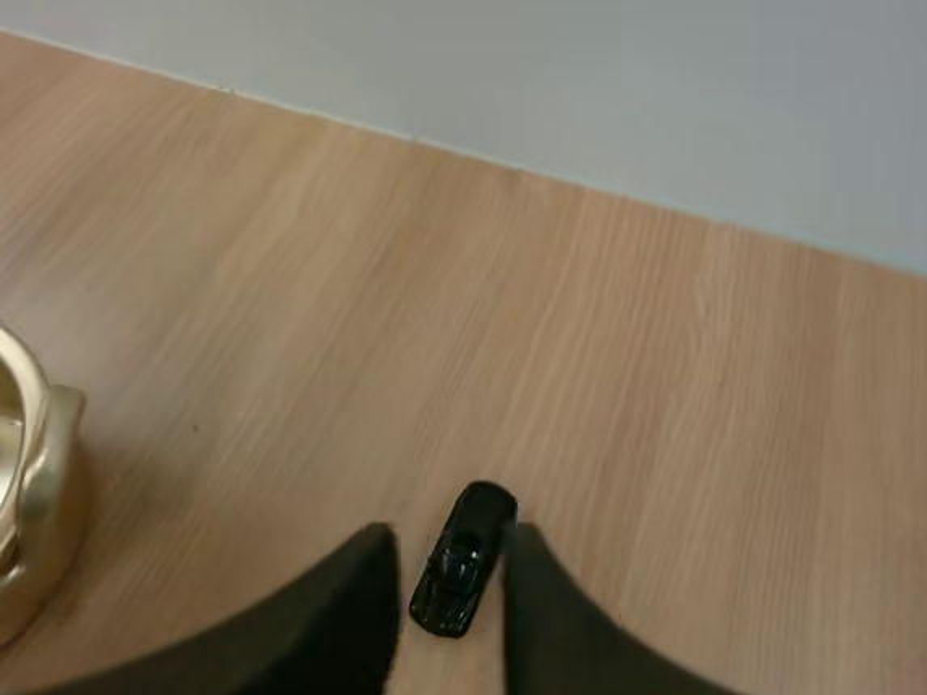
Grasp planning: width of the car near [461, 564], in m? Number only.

0.027

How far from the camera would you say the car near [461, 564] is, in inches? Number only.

10.5

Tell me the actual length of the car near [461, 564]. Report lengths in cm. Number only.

6.7

